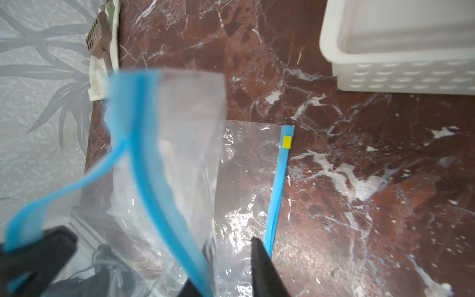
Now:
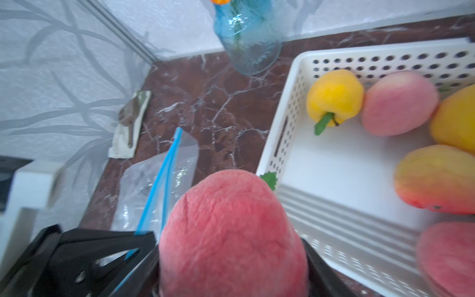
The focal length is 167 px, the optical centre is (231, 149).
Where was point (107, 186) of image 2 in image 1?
[100, 136]
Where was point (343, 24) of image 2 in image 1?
out of view
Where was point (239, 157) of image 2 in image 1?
[266, 28]
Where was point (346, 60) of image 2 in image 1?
out of view
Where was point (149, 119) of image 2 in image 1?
[126, 37]
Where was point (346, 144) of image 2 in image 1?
out of view
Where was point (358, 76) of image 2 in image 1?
out of view
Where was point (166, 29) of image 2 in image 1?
out of view
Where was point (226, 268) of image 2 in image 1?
moved
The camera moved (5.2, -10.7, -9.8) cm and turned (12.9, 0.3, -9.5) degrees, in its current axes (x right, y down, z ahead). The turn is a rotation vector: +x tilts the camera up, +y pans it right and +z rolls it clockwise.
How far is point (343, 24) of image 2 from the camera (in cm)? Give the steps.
Match in image 1: out of view, so can't triangulate
Depth by eye ≈ 35.1 cm
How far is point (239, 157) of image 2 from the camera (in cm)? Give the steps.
Match in image 1: (266, 28)
Lens distortion: small, but non-square pixels can throw off triangulation
Depth by eye ≈ 35.7 cm
